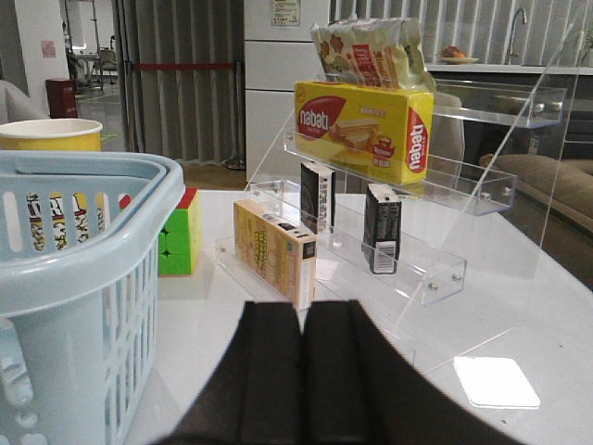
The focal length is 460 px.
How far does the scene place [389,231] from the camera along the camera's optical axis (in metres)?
0.416

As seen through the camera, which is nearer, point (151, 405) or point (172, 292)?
point (151, 405)

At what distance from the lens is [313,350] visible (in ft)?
0.307

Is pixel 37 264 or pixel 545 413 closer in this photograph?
pixel 37 264

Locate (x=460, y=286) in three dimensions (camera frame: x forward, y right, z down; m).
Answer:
(0.408, 0.148, 0.067)

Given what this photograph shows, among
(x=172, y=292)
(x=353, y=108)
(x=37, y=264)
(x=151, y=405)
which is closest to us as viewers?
(x=37, y=264)

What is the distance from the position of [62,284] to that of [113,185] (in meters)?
0.204

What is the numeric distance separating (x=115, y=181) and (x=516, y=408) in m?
0.382

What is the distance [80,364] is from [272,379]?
19.4 cm

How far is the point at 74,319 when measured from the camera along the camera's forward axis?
0.222 meters

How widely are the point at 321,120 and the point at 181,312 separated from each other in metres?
0.276

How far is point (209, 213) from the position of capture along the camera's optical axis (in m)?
0.791

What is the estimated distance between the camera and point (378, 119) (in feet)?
1.544

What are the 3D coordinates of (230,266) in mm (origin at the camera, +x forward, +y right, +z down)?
(601, -83, 72)

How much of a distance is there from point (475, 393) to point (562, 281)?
28.2 centimetres

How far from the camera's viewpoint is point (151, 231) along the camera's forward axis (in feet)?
0.868

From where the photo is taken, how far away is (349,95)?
50.2 centimetres

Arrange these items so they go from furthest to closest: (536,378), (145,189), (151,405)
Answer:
(536,378) → (151,405) → (145,189)

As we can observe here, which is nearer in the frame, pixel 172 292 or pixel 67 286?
pixel 67 286

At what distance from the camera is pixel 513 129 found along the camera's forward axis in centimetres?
38.3

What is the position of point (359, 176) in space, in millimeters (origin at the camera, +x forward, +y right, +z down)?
(515, 75, -40)

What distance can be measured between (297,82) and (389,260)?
0.898 feet

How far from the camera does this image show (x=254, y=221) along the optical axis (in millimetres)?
550
